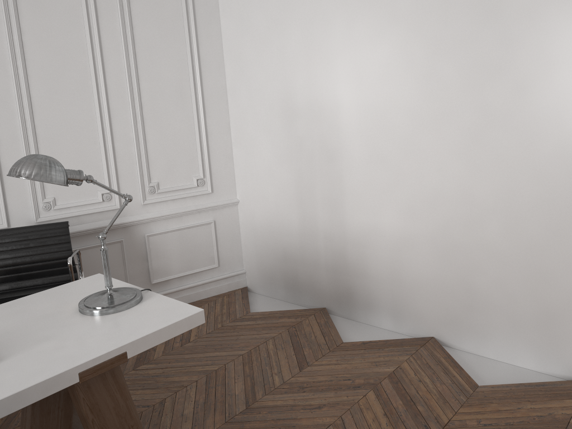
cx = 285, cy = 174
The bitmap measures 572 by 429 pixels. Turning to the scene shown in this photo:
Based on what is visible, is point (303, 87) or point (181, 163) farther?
point (181, 163)

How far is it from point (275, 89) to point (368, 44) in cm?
89

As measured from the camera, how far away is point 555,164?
2.57 m

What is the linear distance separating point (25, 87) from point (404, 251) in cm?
279

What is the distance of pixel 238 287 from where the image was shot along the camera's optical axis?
436 cm

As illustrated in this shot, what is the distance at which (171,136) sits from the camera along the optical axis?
396 centimetres

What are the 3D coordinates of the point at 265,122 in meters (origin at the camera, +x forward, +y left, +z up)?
(3.95, 0.17, 0.41)

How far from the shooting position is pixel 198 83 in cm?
404

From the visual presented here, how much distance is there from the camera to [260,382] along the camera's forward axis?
2.83m

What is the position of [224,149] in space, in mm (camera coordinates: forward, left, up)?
(4220, 528, 214)

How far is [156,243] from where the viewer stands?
155 inches

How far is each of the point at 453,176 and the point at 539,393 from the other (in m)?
1.22

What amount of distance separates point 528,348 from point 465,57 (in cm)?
169

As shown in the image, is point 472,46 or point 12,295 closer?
point 472,46

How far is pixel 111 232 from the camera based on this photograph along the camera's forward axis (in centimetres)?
377

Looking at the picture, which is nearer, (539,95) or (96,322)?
(96,322)

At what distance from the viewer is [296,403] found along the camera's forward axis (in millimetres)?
2614

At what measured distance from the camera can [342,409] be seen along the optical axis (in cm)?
253

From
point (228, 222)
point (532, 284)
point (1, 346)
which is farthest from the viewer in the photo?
point (228, 222)

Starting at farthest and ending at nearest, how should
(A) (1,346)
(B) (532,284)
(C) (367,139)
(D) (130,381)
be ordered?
(C) (367,139), (D) (130,381), (B) (532,284), (A) (1,346)

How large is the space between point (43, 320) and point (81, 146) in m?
1.82

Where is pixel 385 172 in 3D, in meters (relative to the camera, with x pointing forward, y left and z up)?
(3.27, -0.66, 0.01)

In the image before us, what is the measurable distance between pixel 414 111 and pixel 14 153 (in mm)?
2687
